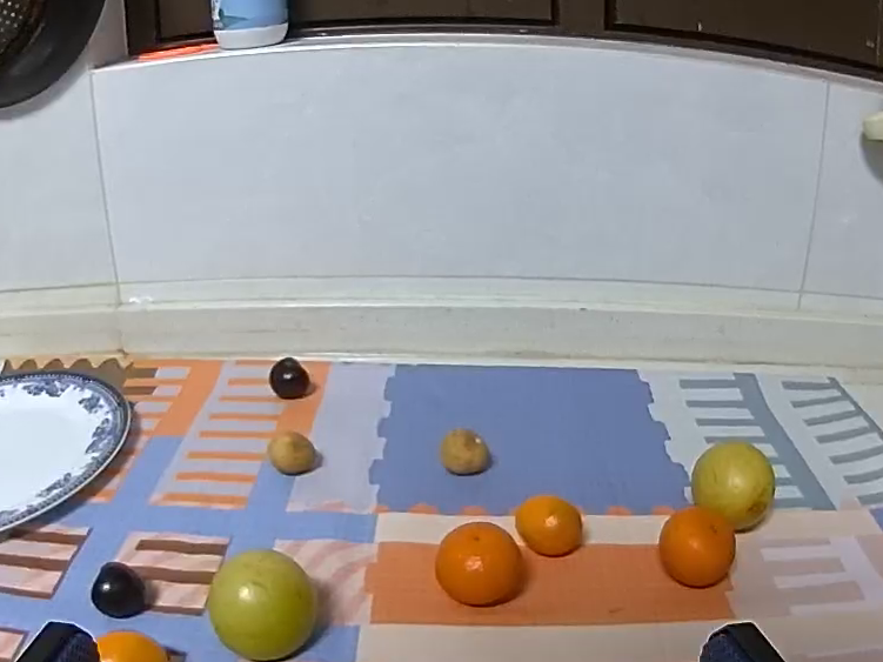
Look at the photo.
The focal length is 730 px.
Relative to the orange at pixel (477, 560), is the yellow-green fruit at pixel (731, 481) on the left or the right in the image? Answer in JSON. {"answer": "right"}
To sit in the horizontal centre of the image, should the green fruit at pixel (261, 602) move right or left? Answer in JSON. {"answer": "right"}
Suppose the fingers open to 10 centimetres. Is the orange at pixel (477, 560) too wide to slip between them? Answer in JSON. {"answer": false}
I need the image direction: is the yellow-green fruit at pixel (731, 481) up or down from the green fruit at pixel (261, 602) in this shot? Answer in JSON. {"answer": "up"}
